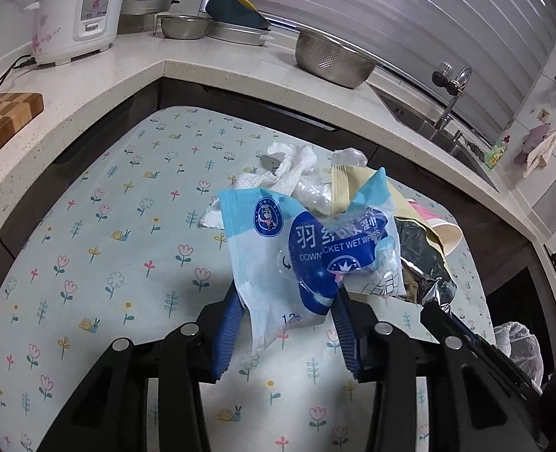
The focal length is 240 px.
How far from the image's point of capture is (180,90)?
1.401 feet

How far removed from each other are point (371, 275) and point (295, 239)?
1.81 inches

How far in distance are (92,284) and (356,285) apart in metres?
0.22

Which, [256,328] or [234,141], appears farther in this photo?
[234,141]

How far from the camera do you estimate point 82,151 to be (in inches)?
9.44

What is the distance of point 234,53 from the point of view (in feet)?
1.68

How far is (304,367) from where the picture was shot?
0.19 metres

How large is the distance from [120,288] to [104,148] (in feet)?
0.78

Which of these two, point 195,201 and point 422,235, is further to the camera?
point 195,201

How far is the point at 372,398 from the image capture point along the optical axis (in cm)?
17.6

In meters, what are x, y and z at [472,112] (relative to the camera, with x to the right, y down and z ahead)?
(1.042, -0.605, 0.882)

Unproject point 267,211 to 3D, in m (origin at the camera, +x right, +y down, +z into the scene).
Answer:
(-0.005, -0.007, 0.114)

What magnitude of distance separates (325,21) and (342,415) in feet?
3.77

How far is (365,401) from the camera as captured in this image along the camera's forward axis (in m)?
0.17

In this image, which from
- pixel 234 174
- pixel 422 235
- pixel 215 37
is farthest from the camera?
pixel 215 37

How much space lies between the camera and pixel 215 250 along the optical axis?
23.8cm

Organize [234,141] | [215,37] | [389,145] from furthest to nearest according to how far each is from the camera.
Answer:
[215,37]
[389,145]
[234,141]

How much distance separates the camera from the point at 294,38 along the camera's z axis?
0.75m

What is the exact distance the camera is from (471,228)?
0.67 meters

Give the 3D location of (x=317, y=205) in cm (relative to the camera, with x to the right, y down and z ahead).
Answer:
(4.8, -2.5, 29.1)

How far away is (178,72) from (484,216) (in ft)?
3.22

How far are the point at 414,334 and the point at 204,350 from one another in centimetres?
26.1

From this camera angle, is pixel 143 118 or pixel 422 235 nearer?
pixel 422 235
